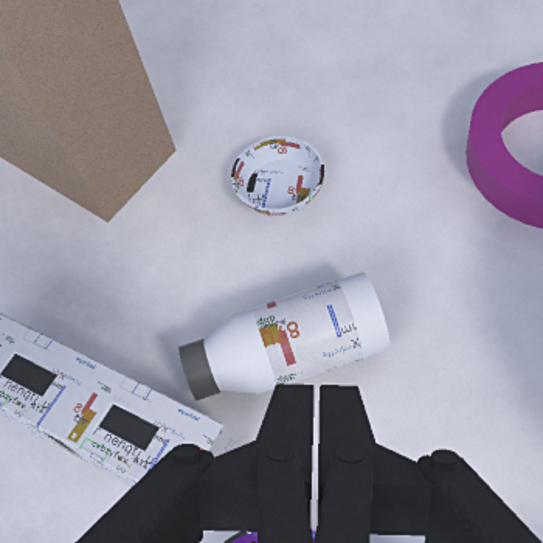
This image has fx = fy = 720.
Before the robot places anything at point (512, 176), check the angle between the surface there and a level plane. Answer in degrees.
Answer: 0°
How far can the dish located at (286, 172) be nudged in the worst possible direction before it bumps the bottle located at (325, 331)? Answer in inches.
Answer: 2.5 inches
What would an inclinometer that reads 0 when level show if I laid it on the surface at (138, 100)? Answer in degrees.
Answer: 90°
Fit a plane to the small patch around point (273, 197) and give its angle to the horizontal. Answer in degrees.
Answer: 0°
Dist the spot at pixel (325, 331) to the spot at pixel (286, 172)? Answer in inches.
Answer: 5.5 inches
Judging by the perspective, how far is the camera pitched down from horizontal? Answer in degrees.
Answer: 59°
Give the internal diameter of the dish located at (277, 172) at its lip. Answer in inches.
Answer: 2.1 inches
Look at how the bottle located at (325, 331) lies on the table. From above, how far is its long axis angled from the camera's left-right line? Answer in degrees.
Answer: 17°
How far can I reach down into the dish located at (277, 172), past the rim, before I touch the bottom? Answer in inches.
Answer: 0.5 inches
